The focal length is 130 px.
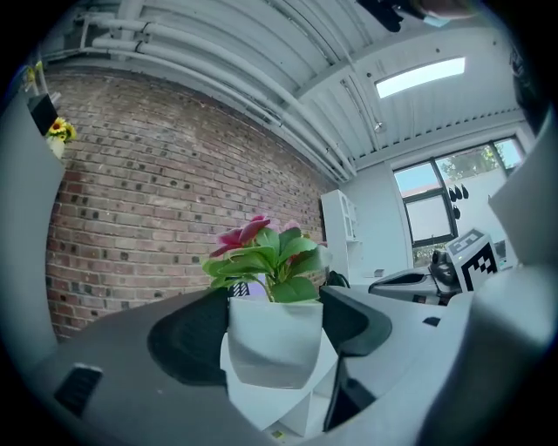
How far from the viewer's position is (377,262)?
2.021 meters

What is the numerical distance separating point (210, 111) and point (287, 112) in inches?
30.05

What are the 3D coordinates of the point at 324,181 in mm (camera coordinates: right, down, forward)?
(800, -725, 2187)

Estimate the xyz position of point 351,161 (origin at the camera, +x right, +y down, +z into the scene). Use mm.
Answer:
(1522, -1288, 2414)

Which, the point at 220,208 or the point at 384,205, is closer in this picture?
the point at 220,208

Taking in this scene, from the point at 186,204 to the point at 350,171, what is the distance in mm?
2584

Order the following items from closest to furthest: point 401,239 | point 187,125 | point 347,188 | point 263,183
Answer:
1. point 187,125
2. point 263,183
3. point 401,239
4. point 347,188

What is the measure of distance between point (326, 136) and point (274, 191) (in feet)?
3.497

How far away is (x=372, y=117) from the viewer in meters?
1.428

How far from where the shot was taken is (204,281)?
641mm

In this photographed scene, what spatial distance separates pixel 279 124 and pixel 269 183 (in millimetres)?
750

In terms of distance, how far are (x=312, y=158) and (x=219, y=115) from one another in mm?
1489

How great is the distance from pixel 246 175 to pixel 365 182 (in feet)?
8.259

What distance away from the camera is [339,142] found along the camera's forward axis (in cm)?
201.6

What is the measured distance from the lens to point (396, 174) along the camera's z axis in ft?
6.916

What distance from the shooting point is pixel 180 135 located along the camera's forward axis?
65.6cm

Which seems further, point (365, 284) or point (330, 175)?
point (330, 175)

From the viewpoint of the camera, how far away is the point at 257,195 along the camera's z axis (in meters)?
1.045

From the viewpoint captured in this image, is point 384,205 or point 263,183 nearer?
point 263,183

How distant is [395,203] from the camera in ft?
6.421

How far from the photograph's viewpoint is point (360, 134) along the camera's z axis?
5.963 ft

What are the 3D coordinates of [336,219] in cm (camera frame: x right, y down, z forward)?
(72.3, -4.7, 156.8)

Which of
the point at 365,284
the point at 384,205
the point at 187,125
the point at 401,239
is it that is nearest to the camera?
the point at 187,125
